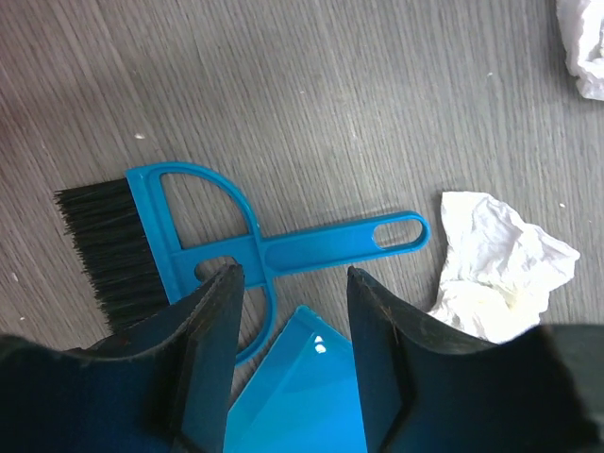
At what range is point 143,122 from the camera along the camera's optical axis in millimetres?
158

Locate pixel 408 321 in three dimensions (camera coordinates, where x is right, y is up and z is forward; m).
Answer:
(0.025, -0.022, 0.088)

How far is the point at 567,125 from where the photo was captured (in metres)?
0.173

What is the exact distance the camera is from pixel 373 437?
0.316 ft

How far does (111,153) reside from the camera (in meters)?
0.160

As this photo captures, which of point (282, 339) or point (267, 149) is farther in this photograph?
point (282, 339)

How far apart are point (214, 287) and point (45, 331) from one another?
123 mm

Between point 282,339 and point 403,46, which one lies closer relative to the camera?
point 403,46

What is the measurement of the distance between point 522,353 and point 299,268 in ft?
0.459

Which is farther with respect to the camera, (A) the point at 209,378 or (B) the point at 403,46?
(B) the point at 403,46

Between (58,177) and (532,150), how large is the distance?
0.218 meters

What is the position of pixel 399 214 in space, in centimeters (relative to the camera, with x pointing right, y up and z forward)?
(4.6, 0.7, 17.5)

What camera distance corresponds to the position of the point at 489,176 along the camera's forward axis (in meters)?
0.177

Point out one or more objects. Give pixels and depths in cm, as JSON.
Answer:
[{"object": "scrap", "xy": [499, 266], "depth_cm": 16.9}, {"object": "blue brush", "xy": [283, 247], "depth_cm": 17.3}]

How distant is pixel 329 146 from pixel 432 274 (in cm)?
8.3

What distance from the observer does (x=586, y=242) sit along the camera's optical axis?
19.1cm

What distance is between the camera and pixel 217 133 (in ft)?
0.530

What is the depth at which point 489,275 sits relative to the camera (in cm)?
17.3
